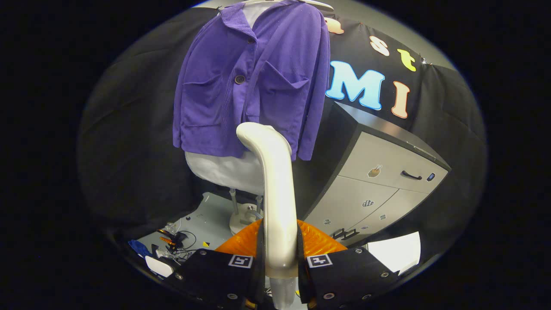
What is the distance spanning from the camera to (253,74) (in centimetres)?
21.3

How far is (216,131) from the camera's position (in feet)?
1.01

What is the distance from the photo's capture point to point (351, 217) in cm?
48.5

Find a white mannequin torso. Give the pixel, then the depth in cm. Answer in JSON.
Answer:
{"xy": [224, 168], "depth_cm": 38.3}

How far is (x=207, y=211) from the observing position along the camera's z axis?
1.00 m

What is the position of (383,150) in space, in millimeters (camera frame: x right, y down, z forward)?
(246, -28, 270)

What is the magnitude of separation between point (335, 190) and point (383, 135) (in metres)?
0.23

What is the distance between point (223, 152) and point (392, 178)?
0.48 m

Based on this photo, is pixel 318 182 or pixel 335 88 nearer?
pixel 318 182

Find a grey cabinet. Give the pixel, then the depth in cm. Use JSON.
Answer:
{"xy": [379, 180], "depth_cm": 33.4}

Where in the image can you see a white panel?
(396,252)

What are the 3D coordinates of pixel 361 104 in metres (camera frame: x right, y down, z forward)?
(0.478, -0.379, 0.667)

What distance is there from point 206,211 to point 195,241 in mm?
326

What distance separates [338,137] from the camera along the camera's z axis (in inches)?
13.63

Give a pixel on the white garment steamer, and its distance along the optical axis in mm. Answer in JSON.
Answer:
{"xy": [275, 189], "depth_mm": 122}

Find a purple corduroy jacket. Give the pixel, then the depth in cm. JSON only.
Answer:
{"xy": [254, 82], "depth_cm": 22.2}

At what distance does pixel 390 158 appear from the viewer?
0.914 ft

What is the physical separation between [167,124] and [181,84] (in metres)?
0.58

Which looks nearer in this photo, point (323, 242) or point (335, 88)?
point (323, 242)

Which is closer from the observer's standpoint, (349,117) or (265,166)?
(265,166)

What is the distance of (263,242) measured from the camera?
0.302 ft

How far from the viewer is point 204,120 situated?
297 millimetres
